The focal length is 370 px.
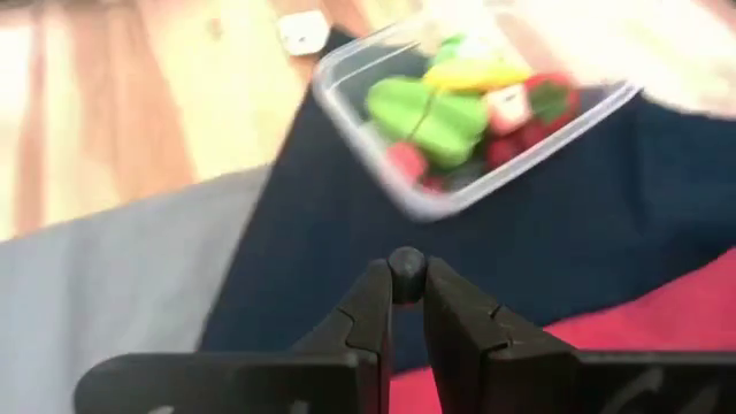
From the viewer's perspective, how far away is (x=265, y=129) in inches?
10.21

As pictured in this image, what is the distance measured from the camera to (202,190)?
233 millimetres

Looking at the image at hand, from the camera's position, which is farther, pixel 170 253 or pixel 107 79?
pixel 107 79

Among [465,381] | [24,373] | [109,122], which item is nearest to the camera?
[465,381]

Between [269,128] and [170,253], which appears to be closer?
[170,253]

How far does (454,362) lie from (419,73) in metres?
0.218

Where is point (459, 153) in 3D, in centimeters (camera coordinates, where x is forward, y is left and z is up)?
(21.0, -5.1, 3.2)

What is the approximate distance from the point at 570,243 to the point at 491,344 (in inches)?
7.44

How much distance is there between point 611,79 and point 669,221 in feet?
0.418

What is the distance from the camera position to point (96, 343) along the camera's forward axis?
189 millimetres

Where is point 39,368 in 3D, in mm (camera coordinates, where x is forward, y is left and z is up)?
(183, 163, -78)

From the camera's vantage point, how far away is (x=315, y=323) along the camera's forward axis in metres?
0.194

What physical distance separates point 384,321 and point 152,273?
0.604ft

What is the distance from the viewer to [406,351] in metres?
0.188

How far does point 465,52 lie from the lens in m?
0.239

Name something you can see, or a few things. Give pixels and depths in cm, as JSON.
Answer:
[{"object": "produce", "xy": [458, 106], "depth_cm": 21.2}]

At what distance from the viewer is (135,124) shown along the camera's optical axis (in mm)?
258

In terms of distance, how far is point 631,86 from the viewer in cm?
21.7
